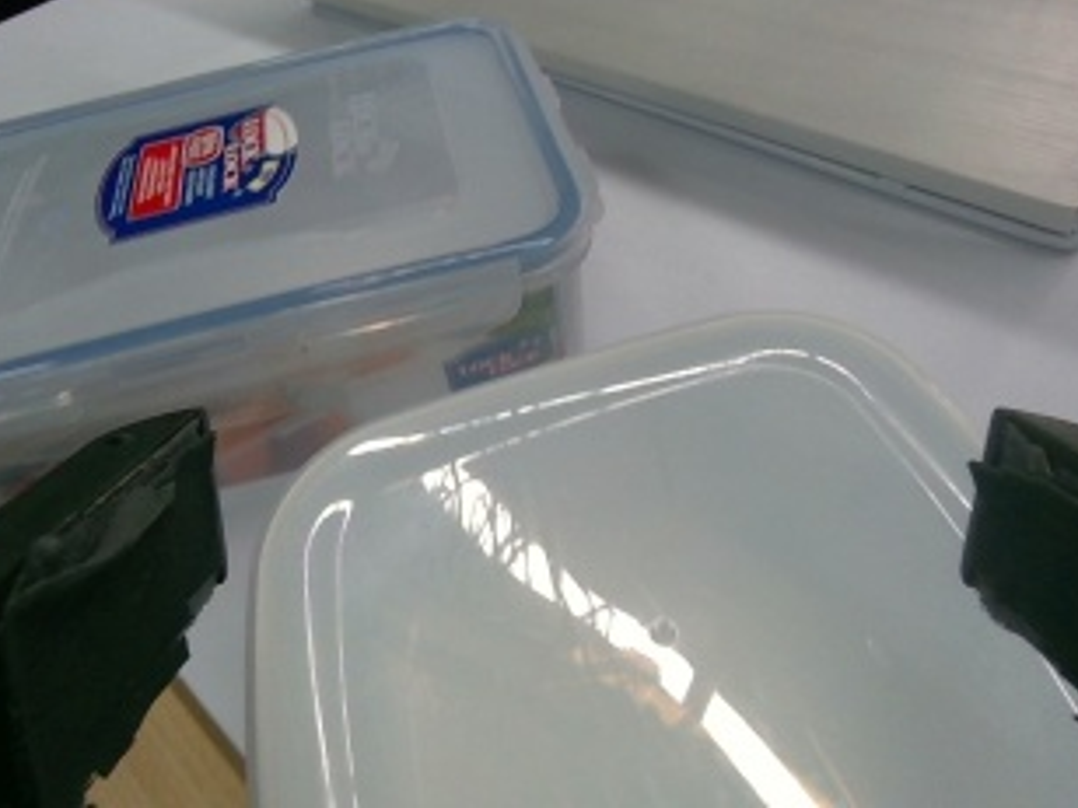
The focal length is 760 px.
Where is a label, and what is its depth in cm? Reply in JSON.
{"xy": [201, 169], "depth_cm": 20.1}
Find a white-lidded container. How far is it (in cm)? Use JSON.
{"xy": [271, 239], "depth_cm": 17.9}
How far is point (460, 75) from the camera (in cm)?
21.7
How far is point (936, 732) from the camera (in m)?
0.155
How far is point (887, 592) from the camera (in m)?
0.174
